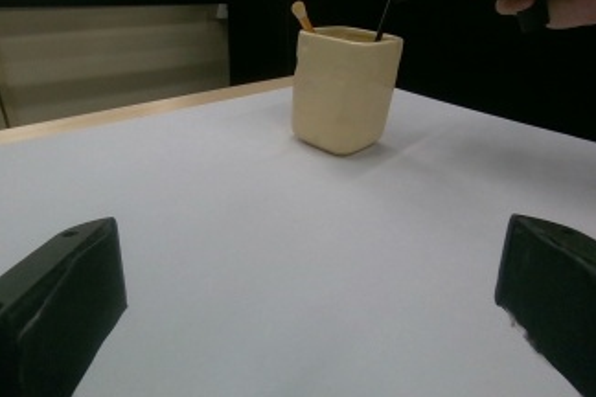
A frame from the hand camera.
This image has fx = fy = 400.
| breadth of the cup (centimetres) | 9.9 |
